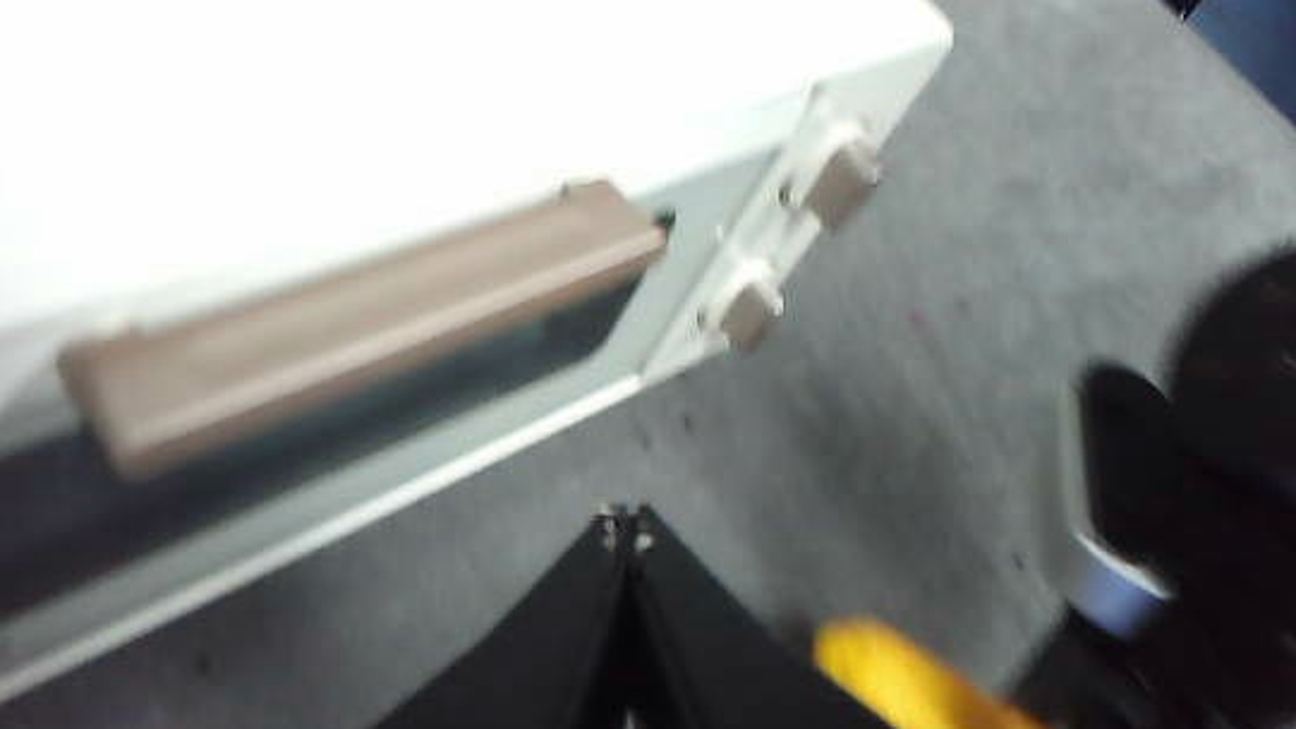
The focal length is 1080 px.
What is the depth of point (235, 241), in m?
0.22
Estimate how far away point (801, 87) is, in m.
0.31
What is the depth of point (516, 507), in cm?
41.9
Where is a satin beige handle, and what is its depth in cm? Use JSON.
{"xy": [360, 322], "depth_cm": 22.4}
